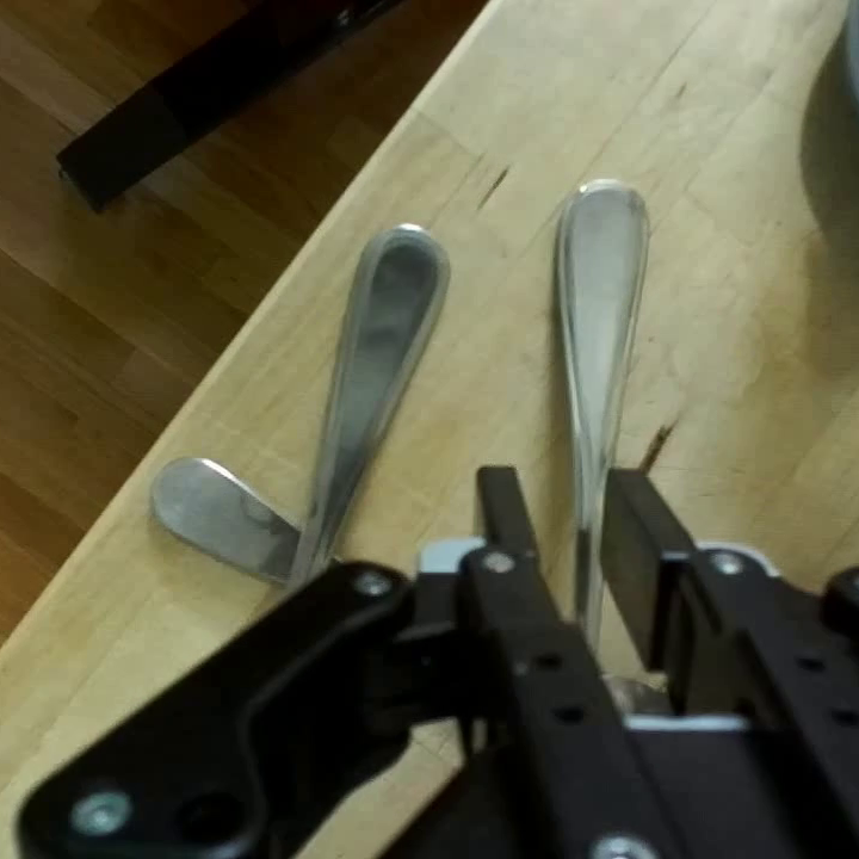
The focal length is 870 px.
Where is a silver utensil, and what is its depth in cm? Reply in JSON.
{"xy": [601, 230], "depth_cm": 22.2}
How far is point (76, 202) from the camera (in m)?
1.08
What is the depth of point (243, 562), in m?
0.22
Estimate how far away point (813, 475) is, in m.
0.23
